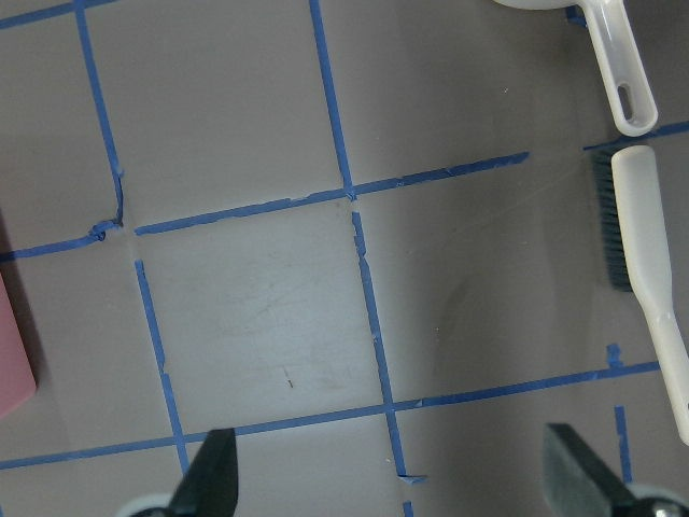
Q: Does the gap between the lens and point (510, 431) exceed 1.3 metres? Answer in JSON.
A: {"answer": false}
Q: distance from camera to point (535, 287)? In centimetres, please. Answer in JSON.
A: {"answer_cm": 51.9}
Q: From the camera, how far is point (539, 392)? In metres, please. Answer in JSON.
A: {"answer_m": 0.533}
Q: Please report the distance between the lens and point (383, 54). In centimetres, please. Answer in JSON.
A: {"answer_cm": 50.0}
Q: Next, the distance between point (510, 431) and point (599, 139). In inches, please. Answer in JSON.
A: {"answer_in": 12.5}
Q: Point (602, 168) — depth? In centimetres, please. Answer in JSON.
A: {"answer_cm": 49.7}
